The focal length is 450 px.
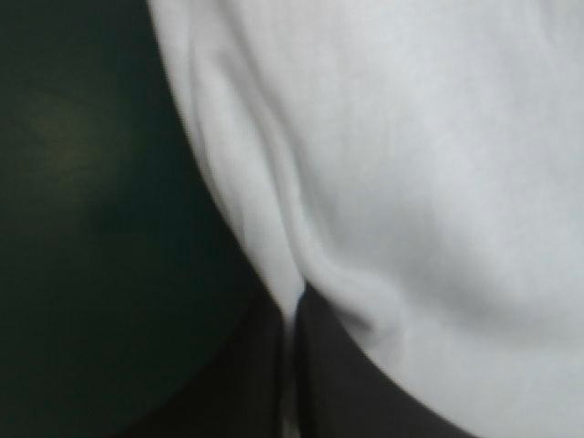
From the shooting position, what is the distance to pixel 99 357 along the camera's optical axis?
0.12m

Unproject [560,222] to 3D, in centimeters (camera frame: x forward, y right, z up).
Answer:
(13.1, 7.8, -0.7)

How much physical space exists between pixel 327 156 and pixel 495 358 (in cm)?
8.1

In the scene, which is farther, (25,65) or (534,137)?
(534,137)

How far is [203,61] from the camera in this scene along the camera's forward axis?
10.1 centimetres

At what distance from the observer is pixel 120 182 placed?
10.3cm

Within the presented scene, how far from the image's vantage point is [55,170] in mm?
101

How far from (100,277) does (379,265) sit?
0.230 feet

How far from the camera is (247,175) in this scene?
10.6 cm

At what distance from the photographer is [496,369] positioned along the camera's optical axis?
13.5 centimetres

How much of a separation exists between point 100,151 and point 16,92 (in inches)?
0.77

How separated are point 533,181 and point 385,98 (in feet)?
0.17

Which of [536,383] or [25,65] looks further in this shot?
[536,383]

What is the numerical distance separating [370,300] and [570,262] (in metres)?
0.06

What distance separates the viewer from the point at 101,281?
111 millimetres

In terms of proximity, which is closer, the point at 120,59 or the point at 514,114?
the point at 120,59

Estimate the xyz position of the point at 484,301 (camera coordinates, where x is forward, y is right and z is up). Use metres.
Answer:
(0.126, 0.054, -0.029)

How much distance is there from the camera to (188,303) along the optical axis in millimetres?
115

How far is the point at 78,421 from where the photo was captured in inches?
5.01

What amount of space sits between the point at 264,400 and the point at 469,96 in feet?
0.31

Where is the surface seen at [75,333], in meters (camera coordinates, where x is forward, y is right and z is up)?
(0.116, -0.054, -0.035)
